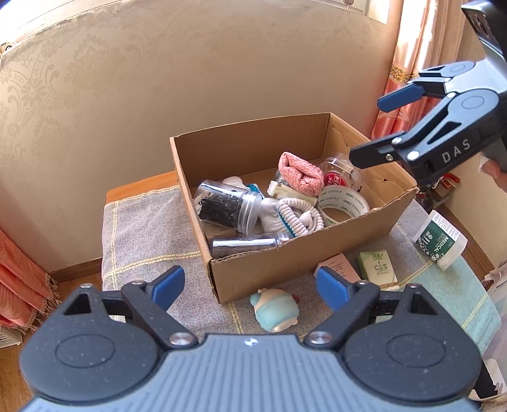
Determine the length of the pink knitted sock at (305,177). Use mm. 64 millimetres
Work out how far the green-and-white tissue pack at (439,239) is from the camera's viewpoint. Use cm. 27.5 centimetres
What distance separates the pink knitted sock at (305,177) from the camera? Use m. 0.297 metres
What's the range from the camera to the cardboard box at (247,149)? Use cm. 38.2 centimetres
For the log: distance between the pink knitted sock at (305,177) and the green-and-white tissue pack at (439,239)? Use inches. 9.3 inches
